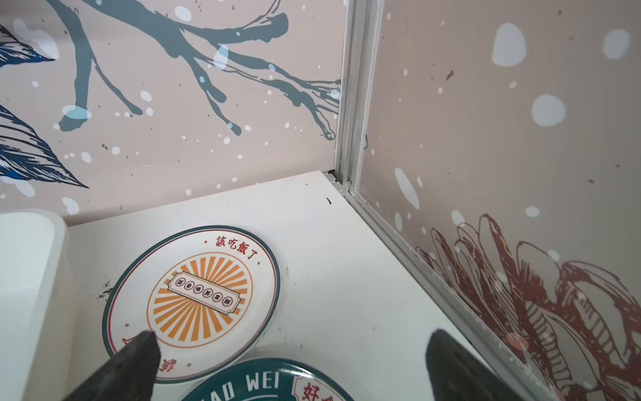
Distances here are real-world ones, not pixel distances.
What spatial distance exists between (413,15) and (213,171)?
354 millimetres

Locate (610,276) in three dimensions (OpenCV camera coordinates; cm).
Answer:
(21.7, 5.3, 23.5)

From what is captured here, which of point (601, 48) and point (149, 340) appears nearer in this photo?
point (149, 340)

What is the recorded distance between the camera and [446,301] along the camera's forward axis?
0.375 metres

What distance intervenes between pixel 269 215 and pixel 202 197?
0.409ft

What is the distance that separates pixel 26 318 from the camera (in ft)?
0.835

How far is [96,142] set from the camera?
1.142 feet

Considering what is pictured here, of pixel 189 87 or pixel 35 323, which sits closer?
pixel 35 323

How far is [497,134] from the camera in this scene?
27.9 centimetres

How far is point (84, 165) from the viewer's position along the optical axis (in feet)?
1.158

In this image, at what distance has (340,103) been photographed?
484 mm

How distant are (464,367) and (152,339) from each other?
0.318ft

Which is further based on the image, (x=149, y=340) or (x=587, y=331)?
(x=587, y=331)

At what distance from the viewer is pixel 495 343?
338 mm

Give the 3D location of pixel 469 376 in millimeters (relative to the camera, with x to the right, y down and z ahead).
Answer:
(40, 44, 80)

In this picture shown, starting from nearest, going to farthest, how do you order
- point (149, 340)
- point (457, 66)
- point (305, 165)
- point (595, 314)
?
point (149, 340), point (595, 314), point (457, 66), point (305, 165)

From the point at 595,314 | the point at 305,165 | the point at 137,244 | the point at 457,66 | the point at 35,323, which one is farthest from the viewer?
the point at 305,165

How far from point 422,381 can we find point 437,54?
30.9cm

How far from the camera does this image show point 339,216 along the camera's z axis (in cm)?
42.2

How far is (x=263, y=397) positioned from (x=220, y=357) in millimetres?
54

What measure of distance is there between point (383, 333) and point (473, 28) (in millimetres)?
291

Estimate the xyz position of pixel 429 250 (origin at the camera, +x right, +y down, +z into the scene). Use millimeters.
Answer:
(152, 65, 410)

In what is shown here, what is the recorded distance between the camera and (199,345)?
25.8 centimetres
